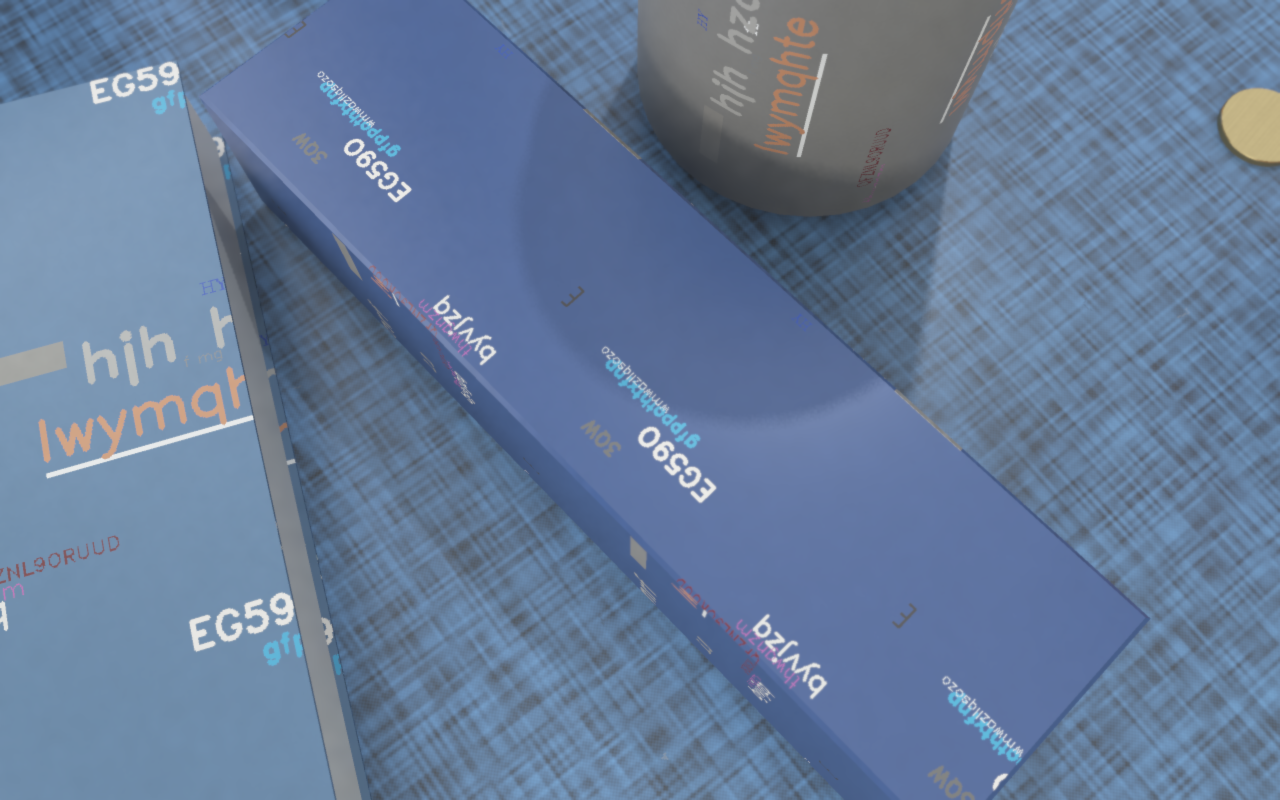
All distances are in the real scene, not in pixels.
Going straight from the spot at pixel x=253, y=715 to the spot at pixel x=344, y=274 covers 8.3cm.
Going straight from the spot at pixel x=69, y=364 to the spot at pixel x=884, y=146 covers 14.8cm.
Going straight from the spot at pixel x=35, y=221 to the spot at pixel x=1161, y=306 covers 21.4cm.
